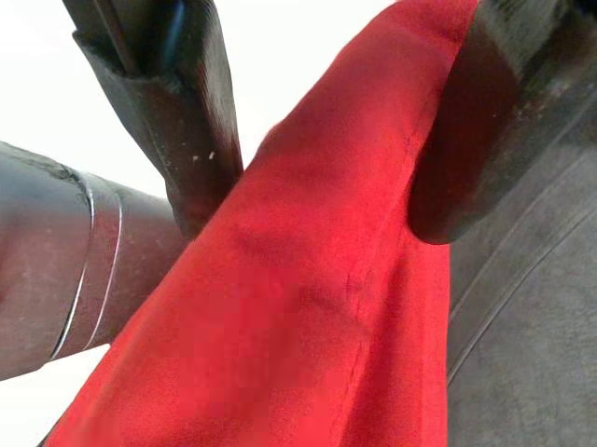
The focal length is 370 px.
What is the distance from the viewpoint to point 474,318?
337 mm

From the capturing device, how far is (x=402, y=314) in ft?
0.285

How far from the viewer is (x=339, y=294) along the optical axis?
64mm

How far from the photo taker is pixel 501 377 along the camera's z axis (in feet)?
0.978

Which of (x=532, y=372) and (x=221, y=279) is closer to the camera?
(x=221, y=279)

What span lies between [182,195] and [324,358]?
39 mm

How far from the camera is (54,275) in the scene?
0.429 feet

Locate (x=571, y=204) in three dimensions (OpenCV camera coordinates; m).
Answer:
(0.236, -0.022, 0.317)

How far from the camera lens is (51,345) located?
0.137 m

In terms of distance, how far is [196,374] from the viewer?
57mm

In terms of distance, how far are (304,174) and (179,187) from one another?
0.023m

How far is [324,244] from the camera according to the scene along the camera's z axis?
0.210ft

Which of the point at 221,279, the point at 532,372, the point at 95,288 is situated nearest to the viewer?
the point at 221,279

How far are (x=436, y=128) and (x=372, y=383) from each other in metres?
0.057

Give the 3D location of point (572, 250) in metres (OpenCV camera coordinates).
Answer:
(0.225, 0.017, 0.302)

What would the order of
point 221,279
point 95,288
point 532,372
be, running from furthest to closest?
point 532,372 > point 95,288 > point 221,279

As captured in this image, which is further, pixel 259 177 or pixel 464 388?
pixel 464 388

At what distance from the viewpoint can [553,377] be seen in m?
0.280

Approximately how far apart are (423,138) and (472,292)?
32.1 centimetres

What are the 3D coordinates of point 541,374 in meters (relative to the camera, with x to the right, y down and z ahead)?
(0.187, 0.114, 0.284)

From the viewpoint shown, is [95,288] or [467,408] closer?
[95,288]

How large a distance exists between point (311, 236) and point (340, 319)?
0.051ft
